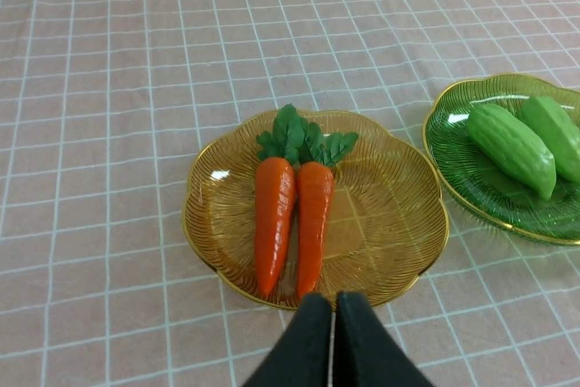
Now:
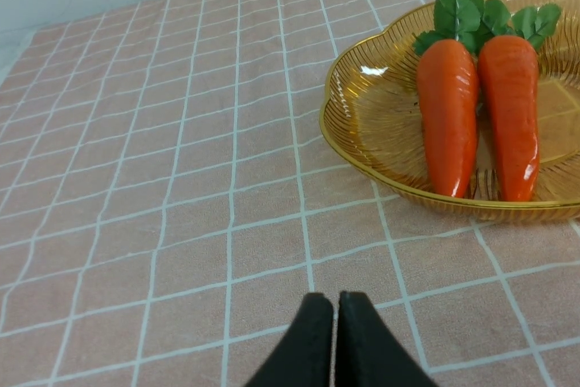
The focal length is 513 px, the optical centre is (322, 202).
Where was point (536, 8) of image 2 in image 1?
[342, 134]
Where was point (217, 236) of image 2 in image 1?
[97, 297]
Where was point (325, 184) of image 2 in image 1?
[182, 258]
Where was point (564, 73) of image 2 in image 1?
[353, 183]
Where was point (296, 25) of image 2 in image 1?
[163, 78]
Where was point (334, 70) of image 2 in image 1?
[197, 164]
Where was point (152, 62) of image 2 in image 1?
[22, 91]
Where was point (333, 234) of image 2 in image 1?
[185, 303]
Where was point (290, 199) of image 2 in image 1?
[154, 268]
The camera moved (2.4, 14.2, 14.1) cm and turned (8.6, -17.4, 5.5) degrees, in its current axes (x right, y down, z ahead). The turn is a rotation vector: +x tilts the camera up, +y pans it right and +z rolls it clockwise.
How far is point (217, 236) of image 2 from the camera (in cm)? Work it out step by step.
Same point in image 1: (97, 297)
Lens distortion: small
With the camera's turn undone = (97, 297) rotated by (-8.6, 17.4, -5.5) degrees = (273, 382)
Disparity in y = 382 - 236 = 146 px
Pixels from centre = 382 - 202 = 180 px
Depth = (focal length * move down - pixels from centre * move ahead) / disparity = (513 * 14.2 - 180 * 14.1) / 146 = (7284.6 - 2538) / 146 = 4746.6 / 146 = 32.5 cm
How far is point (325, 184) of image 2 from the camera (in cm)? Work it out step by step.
Same point in image 1: (182, 258)
Lens distortion: small
With the camera's turn undone = (182, 258) rotated by (-8.6, 17.4, -5.5) degrees = (349, 341)
Disparity in y = 341 - 184 = 157 px
Pixels from centre = 341 - 202 = 139 px
Depth = (focal length * move down - pixels from centre * move ahead) / disparity = (513 * 14.2 - 139 * 14.1) / 157 = (7284.6 - 1959.9) / 157 = 5324.7 / 157 = 33.9 cm
